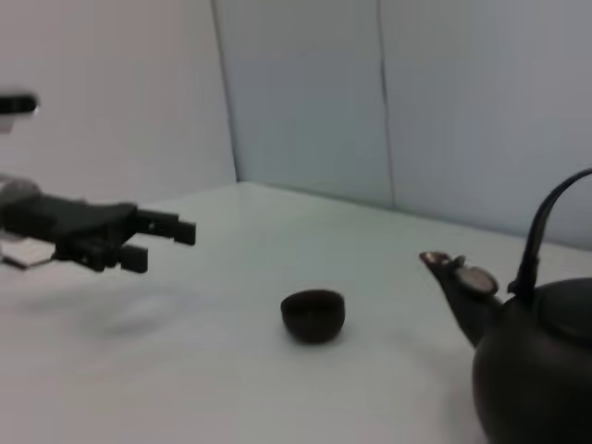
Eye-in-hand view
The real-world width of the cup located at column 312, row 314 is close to 48 mm.
